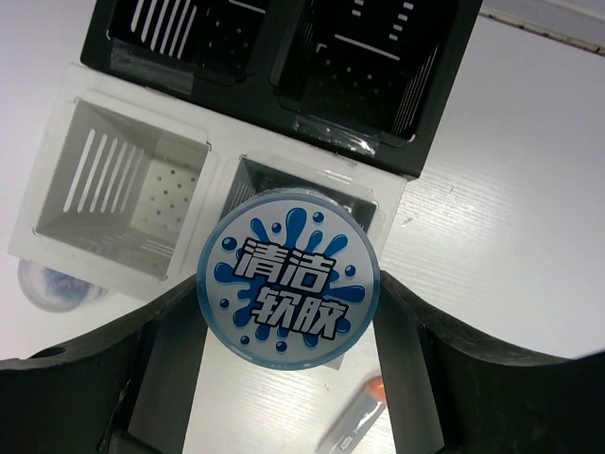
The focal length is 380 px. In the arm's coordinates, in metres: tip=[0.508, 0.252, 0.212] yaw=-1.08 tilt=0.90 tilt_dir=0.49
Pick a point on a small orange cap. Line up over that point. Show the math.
Small orange cap: pixel (374, 385)
Where the gripper would land: (291, 278)
Offset right in the image ~ 0.064 m
Offset up in the image ~ -0.110 m
Image right, in the arm's axes = (cos(yaw), sin(yaw)) = (cos(-1.08), sin(-1.08)) = (0.471, -0.882)
Image up, in the arm's axes = (-sin(yaw), cos(yaw)) = (0.882, 0.471)
Move = offset right * image right + offset up * image up = 0.064 * (0.471, -0.882) + (-0.110) * (0.882, 0.471) = (-0.067, -0.108) m
Goal = tip + move = (0.508, 0.252) + (-0.067, -0.108) = (0.441, 0.144) m
Length of the move = sqrt((-0.067)**2 + (-0.108)**2) = 0.127 m
Lined up to begin with (within 0.02 m)? 0.127 >= 0.02, so no
